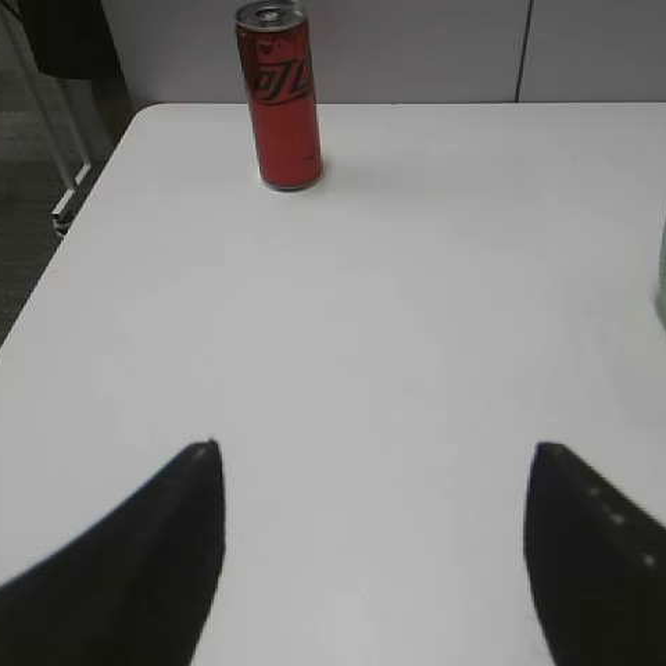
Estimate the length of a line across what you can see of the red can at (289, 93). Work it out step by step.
Physical size: about 5.3 cm
Edges: (249, 98), (314, 91)
Size in the image = sqrt((314 - 249)^2 + (98 - 91)^2) = 65 px
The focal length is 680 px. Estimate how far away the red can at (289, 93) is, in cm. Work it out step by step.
Depth = focal length * physical size / size in the image = 680 * 5.3 / 65 = 55.4 cm
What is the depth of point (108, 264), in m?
0.543
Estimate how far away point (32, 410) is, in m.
0.447
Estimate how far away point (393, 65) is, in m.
0.686
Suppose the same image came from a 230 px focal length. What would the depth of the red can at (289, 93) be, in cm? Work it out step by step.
Depth = focal length * physical size / size in the image = 230 * 5.3 / 65 = 18.8 cm
